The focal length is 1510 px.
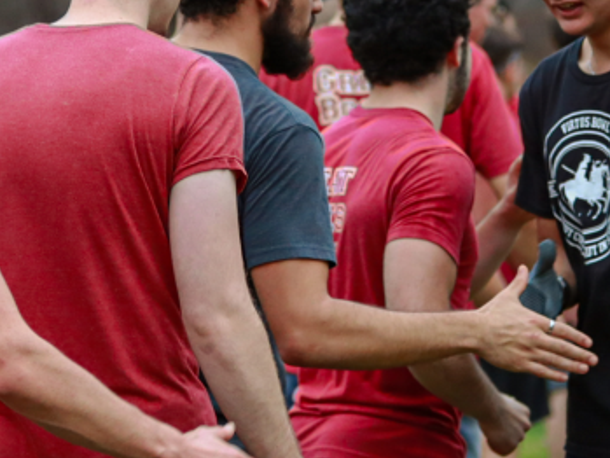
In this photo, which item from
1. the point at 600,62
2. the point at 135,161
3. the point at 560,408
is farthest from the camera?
the point at 560,408

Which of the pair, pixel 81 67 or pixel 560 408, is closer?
pixel 81 67

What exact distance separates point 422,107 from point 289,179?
31.1 inches

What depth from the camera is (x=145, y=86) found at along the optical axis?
299 centimetres

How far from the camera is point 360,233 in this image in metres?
3.80

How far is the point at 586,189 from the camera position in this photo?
3.66m

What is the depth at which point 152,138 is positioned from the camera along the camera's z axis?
298 centimetres

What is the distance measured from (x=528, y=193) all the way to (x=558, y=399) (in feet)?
12.5

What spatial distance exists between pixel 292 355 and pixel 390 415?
636 millimetres

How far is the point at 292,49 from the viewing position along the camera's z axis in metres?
3.54

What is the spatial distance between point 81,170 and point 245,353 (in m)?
0.48

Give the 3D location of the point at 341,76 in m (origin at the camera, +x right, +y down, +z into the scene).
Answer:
(0.13, -0.55, 5.42)

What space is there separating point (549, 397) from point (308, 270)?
185 inches

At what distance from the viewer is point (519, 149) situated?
204 inches

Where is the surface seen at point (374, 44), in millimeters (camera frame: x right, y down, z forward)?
(180, -473, 3865)

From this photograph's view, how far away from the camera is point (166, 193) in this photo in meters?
3.03

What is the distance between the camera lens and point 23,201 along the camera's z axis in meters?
3.03

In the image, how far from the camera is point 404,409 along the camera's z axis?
3.77 meters

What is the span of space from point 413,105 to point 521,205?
15.0 inches

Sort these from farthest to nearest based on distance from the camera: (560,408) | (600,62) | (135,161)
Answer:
(560,408)
(600,62)
(135,161)

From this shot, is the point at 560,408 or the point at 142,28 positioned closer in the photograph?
the point at 142,28

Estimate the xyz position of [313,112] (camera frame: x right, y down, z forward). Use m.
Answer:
(0.03, -0.42, 5.49)
